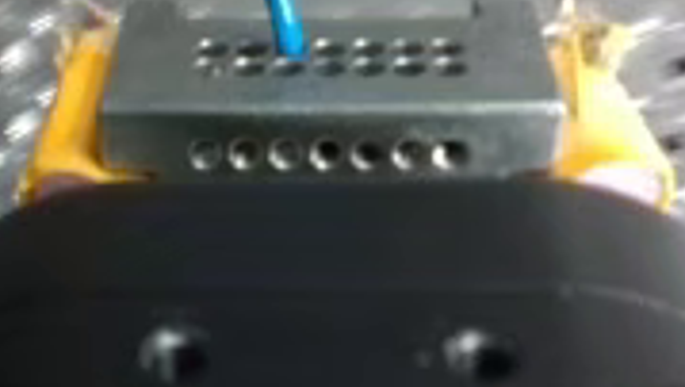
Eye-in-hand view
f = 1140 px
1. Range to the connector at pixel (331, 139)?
145 mm.
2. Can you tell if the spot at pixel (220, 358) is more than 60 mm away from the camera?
Yes.
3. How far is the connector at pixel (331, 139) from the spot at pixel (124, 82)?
28 mm.
